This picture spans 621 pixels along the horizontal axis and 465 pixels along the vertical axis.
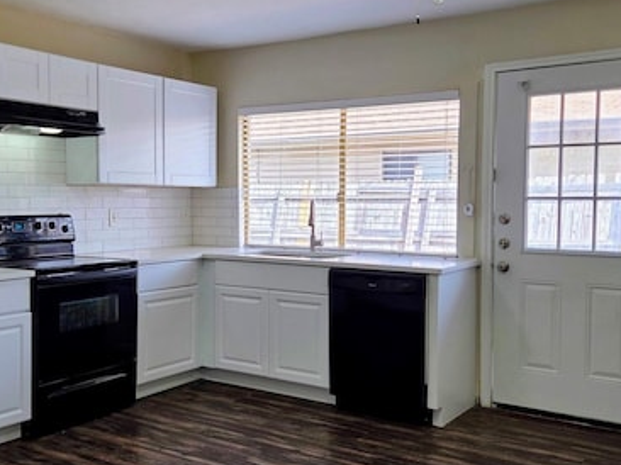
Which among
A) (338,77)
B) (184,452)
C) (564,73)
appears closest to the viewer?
(184,452)

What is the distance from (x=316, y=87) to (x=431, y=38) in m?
0.85

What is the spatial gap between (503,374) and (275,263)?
4.93 feet

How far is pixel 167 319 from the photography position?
4.49m

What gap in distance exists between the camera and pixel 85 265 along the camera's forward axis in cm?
383

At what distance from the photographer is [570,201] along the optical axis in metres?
4.21

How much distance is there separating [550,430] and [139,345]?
2379mm

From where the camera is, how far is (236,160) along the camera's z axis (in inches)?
212

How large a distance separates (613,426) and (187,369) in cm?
252

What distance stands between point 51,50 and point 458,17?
8.20 ft

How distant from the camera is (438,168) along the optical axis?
183 inches

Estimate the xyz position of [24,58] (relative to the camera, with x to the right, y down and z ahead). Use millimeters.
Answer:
(-1568, -956, 3811)

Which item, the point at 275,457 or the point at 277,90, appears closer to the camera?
the point at 275,457

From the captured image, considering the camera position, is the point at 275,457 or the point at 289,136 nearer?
the point at 275,457

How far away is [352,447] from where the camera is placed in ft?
12.1

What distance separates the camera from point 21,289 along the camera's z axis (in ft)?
11.4

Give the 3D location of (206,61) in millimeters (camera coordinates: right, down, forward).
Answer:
(-808, -1311, 5493)

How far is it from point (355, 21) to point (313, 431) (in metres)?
2.50

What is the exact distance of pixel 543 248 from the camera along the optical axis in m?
4.27

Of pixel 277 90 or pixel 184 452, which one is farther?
pixel 277 90

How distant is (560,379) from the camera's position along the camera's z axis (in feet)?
13.9

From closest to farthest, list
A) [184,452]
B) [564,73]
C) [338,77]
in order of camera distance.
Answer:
[184,452], [564,73], [338,77]

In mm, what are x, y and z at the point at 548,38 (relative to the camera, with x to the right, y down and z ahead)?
(1330, -1096, 4261)
